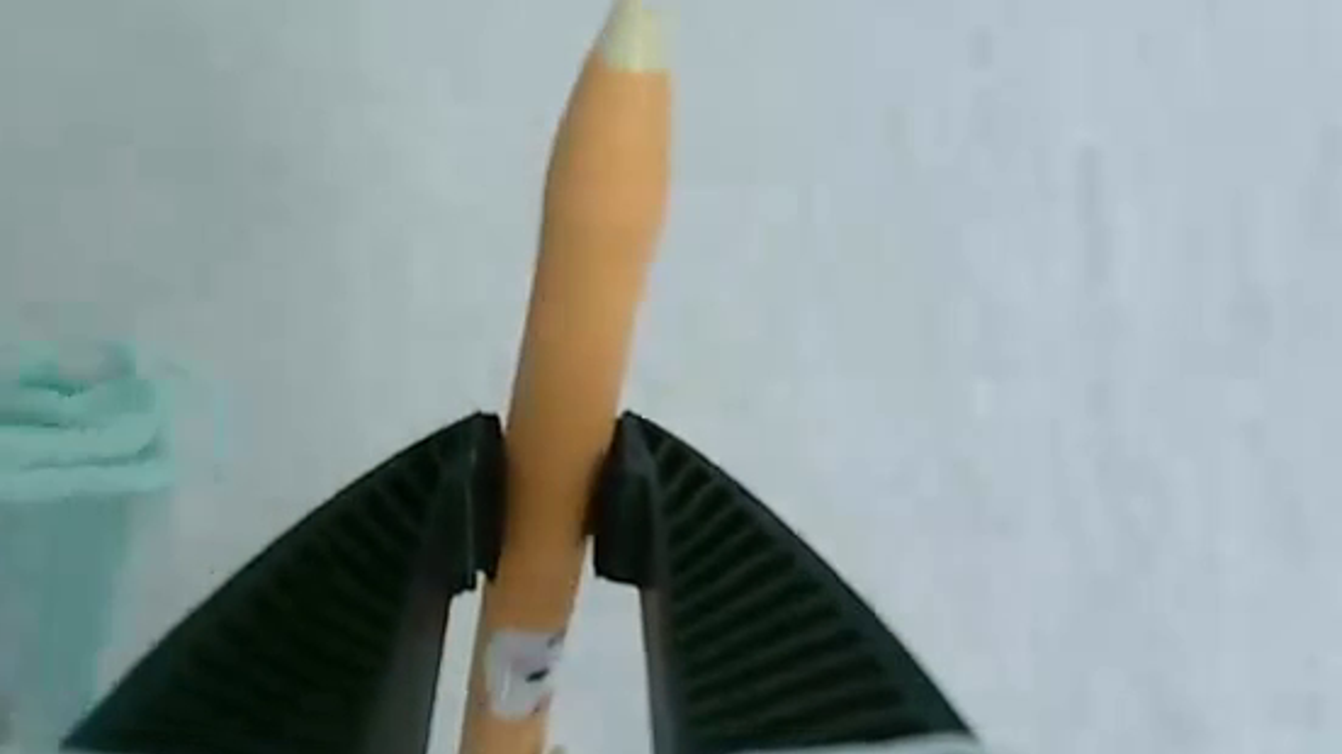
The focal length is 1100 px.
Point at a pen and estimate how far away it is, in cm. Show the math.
Location: (577, 305)
Endpoints: (506, 434), (607, 450)
Apparent size = √((607 - 506)² + (450 - 434)²) = 102 px
Physical size ≈ 1.2 cm
Depth = focal length × physical size / apparent size = 1100 × 1.2 / 102 = 12.9 cm
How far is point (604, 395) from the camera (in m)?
0.127
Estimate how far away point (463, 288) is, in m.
0.254
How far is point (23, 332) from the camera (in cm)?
27.0
